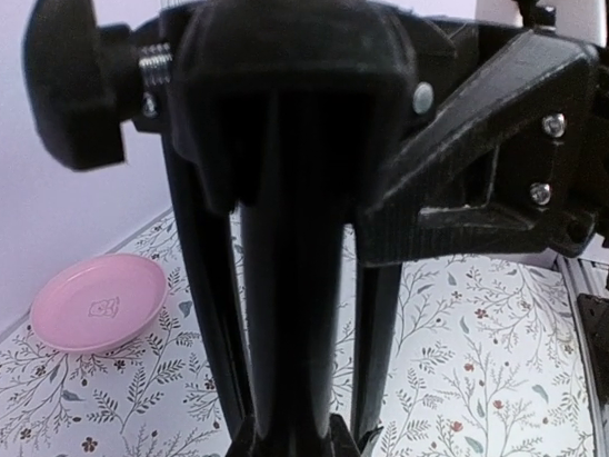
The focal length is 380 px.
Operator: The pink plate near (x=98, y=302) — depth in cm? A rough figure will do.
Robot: The pink plate near (x=98, y=302) is at a depth of 46 cm.
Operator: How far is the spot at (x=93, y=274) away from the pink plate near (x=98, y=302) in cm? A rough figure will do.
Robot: distance from the spot at (x=93, y=274) to the pink plate near (x=98, y=302) is roughly 6 cm
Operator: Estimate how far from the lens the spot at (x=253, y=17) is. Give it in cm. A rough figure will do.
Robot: From the lens, the spot at (x=253, y=17) is about 3 cm away.
